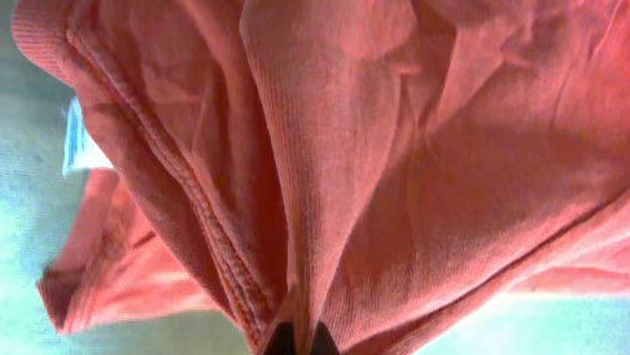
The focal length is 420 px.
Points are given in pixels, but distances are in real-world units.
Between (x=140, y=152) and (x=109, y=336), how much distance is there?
0.454 ft

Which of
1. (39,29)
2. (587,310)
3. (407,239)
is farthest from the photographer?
(587,310)

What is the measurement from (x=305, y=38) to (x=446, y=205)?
10.7 cm

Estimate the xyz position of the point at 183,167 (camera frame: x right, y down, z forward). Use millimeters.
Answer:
(-51, -4, 163)

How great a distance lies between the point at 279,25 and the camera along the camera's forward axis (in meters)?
0.15

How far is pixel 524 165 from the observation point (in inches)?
8.49

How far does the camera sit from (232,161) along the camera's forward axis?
16.6 centimetres

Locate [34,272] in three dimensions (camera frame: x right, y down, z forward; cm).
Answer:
(-14.3, 4.8, 20.7)

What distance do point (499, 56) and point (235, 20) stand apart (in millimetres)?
120

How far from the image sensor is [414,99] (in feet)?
0.63

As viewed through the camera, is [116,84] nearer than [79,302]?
Yes

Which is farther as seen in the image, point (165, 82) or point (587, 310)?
point (587, 310)

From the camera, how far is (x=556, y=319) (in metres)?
0.31

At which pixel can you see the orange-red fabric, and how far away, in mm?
[410,130], 196 mm

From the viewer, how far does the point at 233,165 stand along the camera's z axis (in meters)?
0.17

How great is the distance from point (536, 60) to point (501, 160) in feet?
0.16

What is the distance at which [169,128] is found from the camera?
0.526 feet

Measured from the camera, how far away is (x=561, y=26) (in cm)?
19.6
